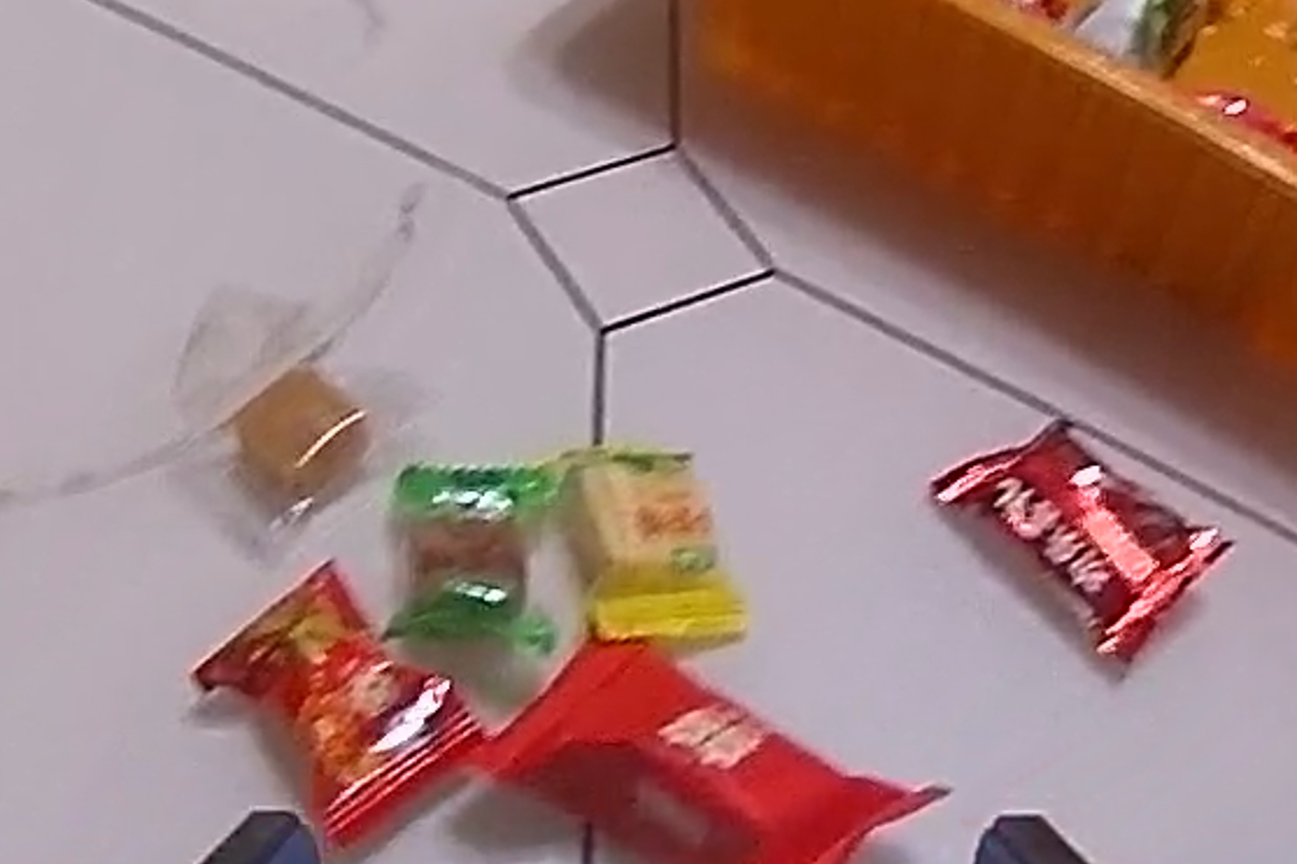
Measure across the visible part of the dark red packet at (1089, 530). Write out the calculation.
Real span ≈ 4.9 cm
Opposite edges: (1003, 447), (1174, 611)
Apparent span = √((1174 − 1003)² + (611 − 447)²) = 237 px
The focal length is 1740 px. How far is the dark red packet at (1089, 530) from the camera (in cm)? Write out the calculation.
Distance = focal length × real span / apparent span = 1740 × 4.9 / 237 = 36.0 cm
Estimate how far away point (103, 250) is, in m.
0.371
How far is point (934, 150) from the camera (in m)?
0.414
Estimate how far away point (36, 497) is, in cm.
32.9
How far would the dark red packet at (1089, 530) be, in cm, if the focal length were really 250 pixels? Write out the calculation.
Distance = focal length × real span / apparent span = 250 × 4.9 / 237 = 5.2 cm
